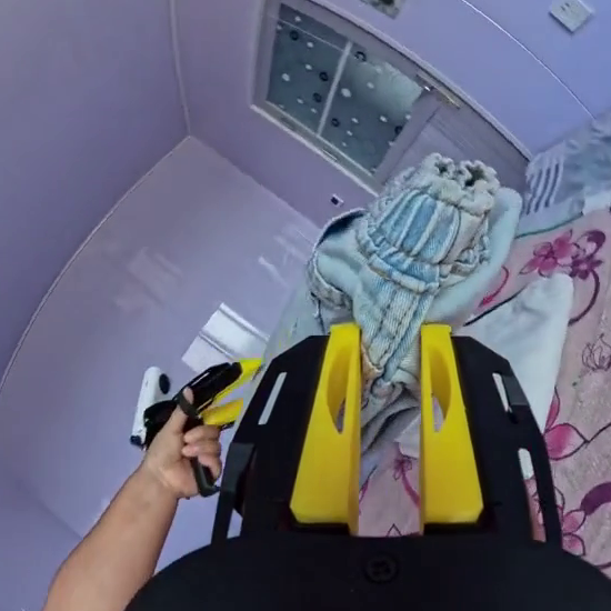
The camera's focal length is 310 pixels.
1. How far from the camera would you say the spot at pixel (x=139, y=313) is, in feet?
About 7.4 feet.
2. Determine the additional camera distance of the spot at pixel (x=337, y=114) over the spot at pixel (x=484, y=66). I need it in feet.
About 2.2 feet.
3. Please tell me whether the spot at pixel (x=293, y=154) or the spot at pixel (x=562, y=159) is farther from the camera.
The spot at pixel (x=293, y=154).
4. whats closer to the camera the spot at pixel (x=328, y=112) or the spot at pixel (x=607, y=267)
The spot at pixel (x=607, y=267).
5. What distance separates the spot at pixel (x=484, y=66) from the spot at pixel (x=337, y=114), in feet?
About 2.7 feet.
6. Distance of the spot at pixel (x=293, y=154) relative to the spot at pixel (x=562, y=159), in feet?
About 5.2 feet.
